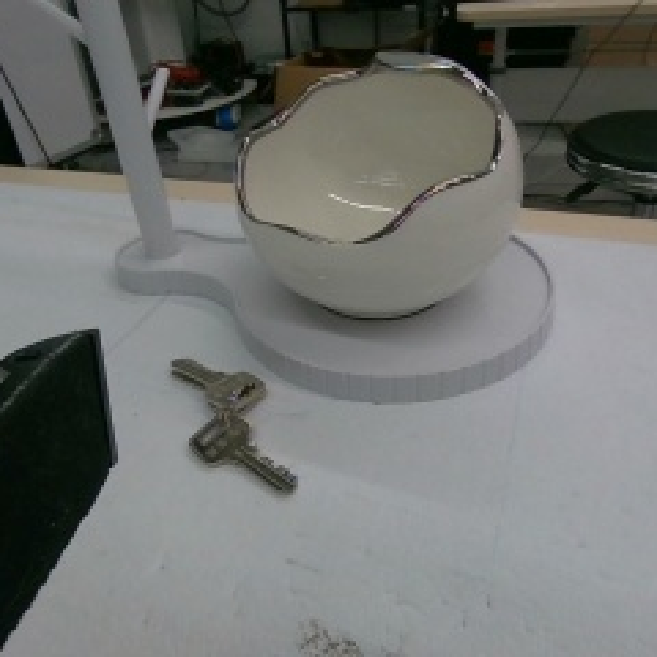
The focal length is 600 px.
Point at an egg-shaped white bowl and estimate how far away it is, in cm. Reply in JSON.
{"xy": [379, 171], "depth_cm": 33.1}
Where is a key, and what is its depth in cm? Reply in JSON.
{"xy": [220, 444], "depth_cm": 24.2}
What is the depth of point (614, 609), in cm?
18.1
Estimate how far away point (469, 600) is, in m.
0.186
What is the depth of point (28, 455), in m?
0.070
